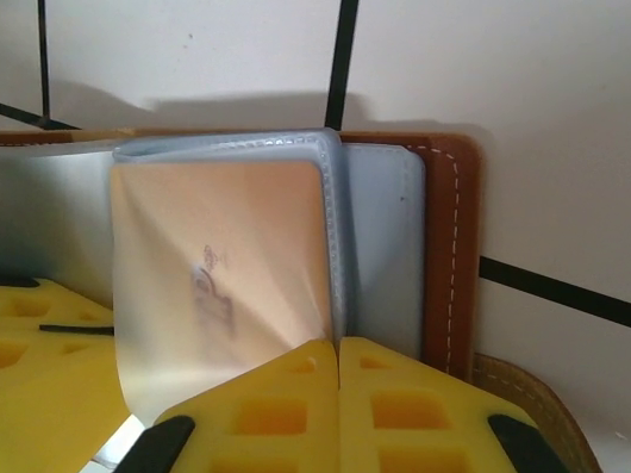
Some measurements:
- For the fingers to point straight at the card holder at 449,248, how much horizontal and vertical travel is needed?
Options: 1.9 centimeters right and 2.6 centimeters down | 1.9 centimeters right and 2.6 centimeters up
- 1.9 centimeters right and 2.6 centimeters up
